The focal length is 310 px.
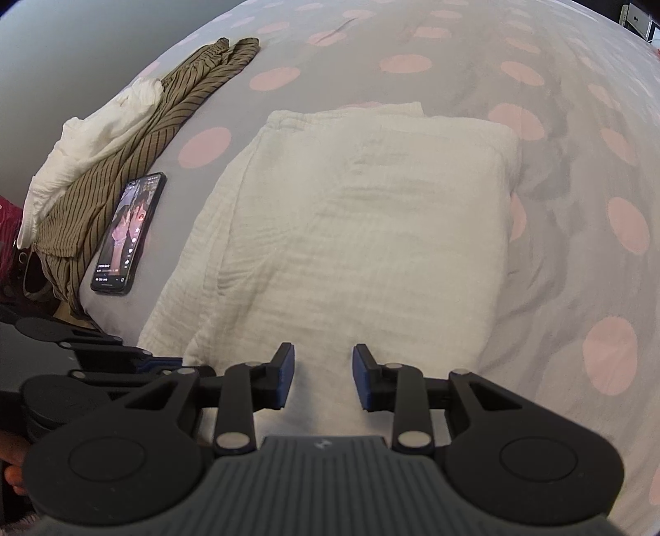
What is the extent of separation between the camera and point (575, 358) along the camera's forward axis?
18.6 cm

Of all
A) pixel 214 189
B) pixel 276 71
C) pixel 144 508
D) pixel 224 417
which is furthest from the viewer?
pixel 276 71

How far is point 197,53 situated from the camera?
464 mm

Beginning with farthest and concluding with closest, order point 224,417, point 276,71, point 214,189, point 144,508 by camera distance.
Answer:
1. point 276,71
2. point 214,189
3. point 224,417
4. point 144,508

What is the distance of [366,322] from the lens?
0.18 m

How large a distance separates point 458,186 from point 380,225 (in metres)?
0.06

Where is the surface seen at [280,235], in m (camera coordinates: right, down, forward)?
(-0.032, -0.030, 0.214)

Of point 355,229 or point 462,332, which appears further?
point 355,229

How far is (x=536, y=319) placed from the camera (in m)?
0.20

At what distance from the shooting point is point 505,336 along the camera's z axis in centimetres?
20.6

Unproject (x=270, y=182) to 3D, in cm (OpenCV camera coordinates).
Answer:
(-4.6, -7.9, 24.6)

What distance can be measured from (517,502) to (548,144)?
1.234ft

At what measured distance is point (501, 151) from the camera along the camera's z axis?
215mm

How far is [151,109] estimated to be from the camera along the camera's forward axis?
0.38m

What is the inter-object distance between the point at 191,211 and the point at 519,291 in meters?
0.33

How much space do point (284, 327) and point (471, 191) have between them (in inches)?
5.92

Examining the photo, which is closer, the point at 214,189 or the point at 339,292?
the point at 339,292

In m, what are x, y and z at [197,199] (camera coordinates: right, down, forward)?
(-0.142, -0.086, 0.315)

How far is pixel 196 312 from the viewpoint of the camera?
0.740 feet

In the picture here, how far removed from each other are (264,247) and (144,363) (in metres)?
0.12

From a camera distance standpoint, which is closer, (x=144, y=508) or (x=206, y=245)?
(x=144, y=508)

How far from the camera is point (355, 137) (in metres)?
0.25

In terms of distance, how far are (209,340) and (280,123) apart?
0.770 feet
